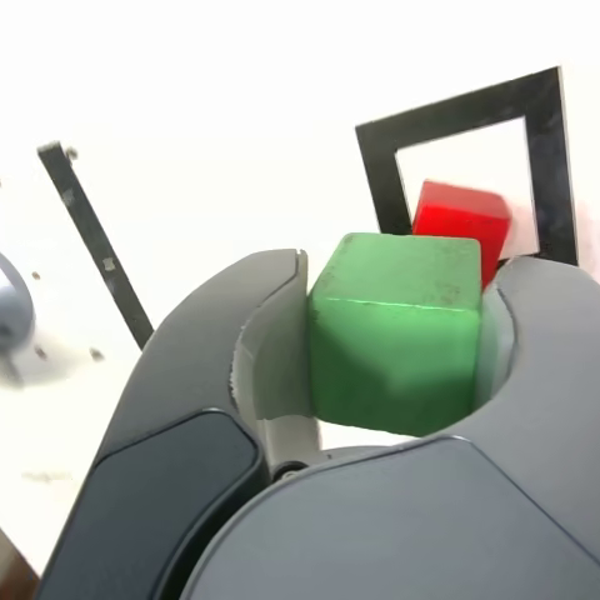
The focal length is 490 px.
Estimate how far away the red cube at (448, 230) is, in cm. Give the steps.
Actual size ≈ 4.1 cm
Endpoints: (414, 222), (503, 244)
Size in the image = √((503 - 414)² + (244 - 222)²) = 92 px
Distance = focal length × actual size / size in the image = 490 × 4.1 / 92 = 21.8 cm
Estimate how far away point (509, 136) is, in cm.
23.5
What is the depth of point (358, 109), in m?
0.245
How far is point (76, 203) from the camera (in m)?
0.307
